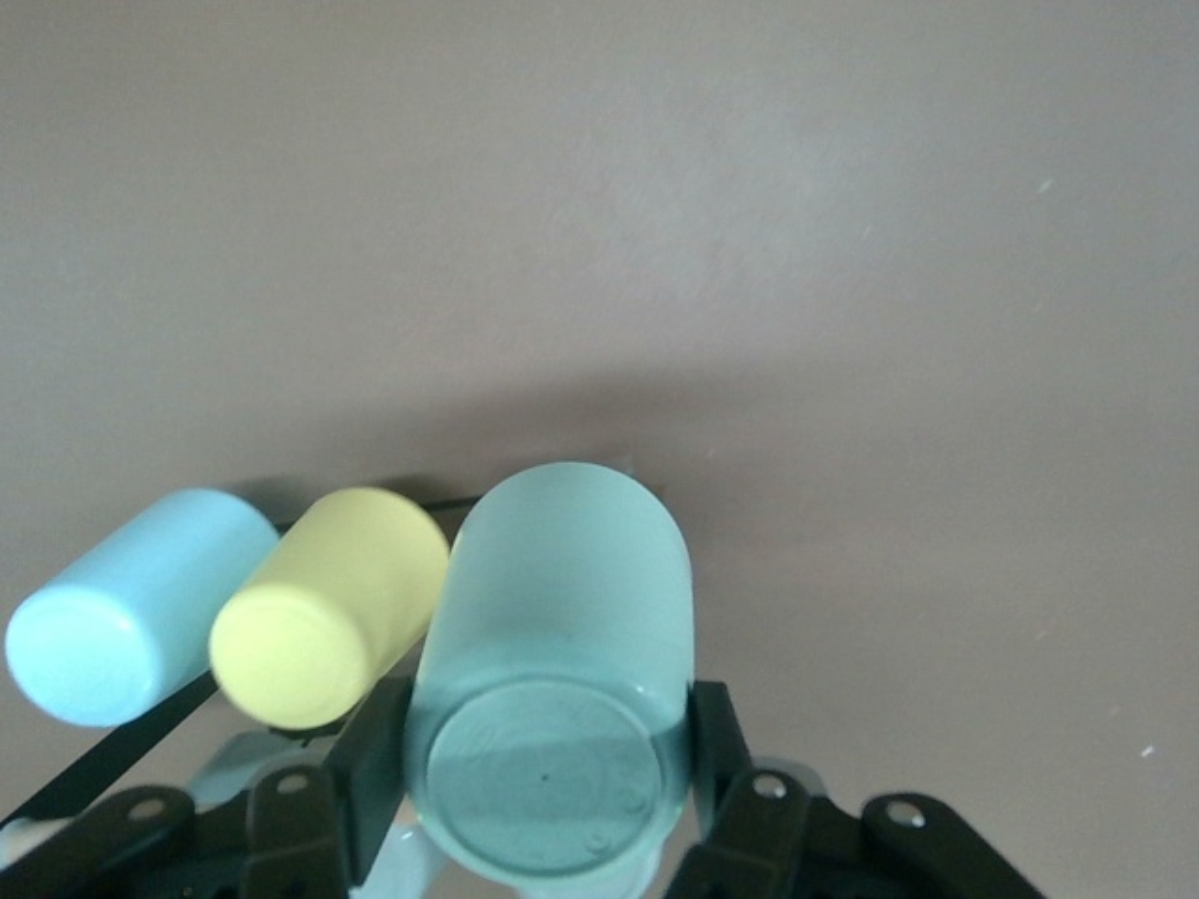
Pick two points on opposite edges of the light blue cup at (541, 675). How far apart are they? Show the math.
Actual size ~ 5.5 cm
Opposite edges: (417, 671), (691, 681)
Apparent size = sqrt((691 - 417)**2 + (681 - 671)**2) = 274 px
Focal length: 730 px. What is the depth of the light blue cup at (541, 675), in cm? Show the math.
Depth = focal length * actual size / apparent size = 730 * 5.5 / 274 = 14.7 cm
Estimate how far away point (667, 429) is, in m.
0.39
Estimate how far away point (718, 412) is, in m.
0.38
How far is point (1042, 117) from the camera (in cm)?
34.3
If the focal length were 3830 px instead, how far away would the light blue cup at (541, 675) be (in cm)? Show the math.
Depth = focal length * actual size / apparent size = 3830 * 5.5 / 274 = 76.9 cm
